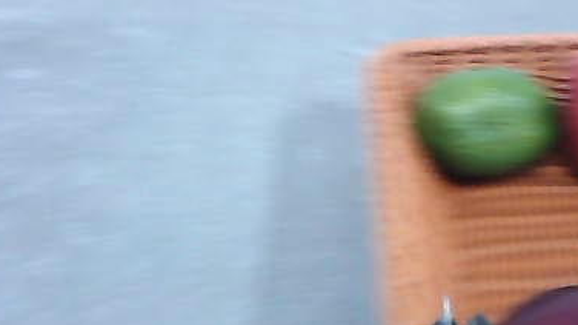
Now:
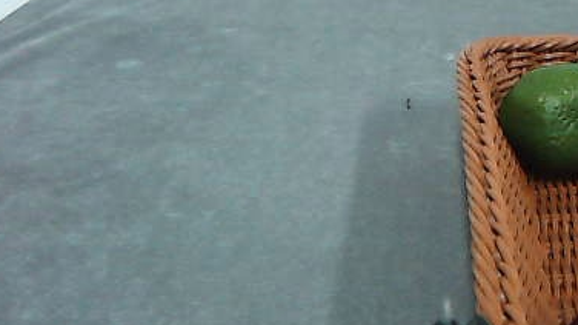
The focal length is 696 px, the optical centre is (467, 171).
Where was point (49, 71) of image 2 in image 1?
out of view
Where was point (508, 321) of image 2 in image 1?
out of view
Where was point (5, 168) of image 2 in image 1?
out of view
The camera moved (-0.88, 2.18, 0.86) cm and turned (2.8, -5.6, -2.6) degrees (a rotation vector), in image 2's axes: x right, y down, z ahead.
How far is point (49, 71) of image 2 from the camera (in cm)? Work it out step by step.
In image 1: out of view, so can't triangulate
Depth ~ 51.1 cm
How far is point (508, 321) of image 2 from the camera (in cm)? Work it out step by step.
In image 1: out of view, so can't triangulate
Depth ~ 21.2 cm
